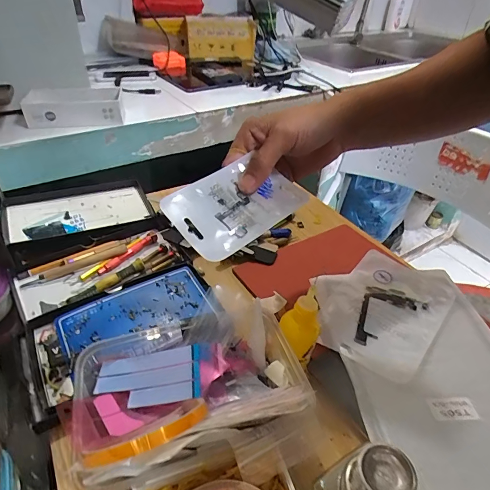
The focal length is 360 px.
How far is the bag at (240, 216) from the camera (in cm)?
32.2
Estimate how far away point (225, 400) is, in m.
0.233
